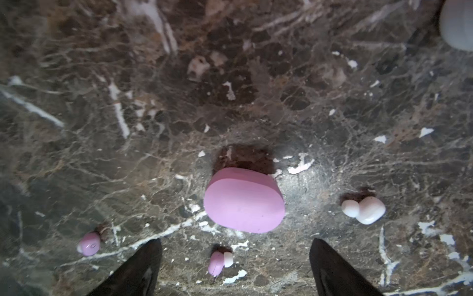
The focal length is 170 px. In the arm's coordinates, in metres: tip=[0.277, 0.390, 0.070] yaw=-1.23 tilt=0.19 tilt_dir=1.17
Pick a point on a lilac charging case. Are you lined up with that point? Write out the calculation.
Lilac charging case: pixel (244, 201)
Going straight down, the gripper lands at: (238, 215)
Error right in the image ≈ 0.004 m
Error up in the image ≈ 0.011 m
Image right, in the arm's axes = (cos(yaw), sin(yaw)) = (cos(-1.23), sin(-1.23)) = (0.334, -0.942)
Image up, in the arm's axes = (-sin(yaw), cos(yaw)) = (0.942, 0.334)
Move = error right · image right + error up · image up = 0.004 · (0.334, -0.942) + 0.011 · (0.942, 0.334) = (0.012, 0.000) m
New position = tip + move = (0.277, 0.390) + (0.012, 0.000) = (0.289, 0.390) m
Length of the move = √(0.012² + 0.000²) = 0.012 m
Lined up (within 0.02 m)? 0.012 < 0.02, so yes
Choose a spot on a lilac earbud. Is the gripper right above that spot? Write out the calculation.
Lilac earbud: pixel (89, 244)
Going straight down, the gripper lands at: (238, 215)
Error right in the image ≈ -0.150 m
Error up in the image ≈ -0.054 m
Image right, in the arm's axes = (cos(yaw), sin(yaw)) = (cos(-1.23), sin(-1.23)) = (0.334, -0.942)
Image up, in the arm's axes = (-sin(yaw), cos(yaw)) = (0.942, 0.334)
Move = error right · image right + error up · image up = -0.150 · (0.334, -0.942) + (-0.054) · (0.942, 0.334) = (-0.101, 0.123) m
New position = tip + move = (0.277, 0.390) + (-0.101, 0.123) = (0.176, 0.513) m
Length of the move = √((-0.101)² + 0.123²) = 0.159 m
Lined up (within 0.02 m)? 0.159 ≥ 0.02, so no
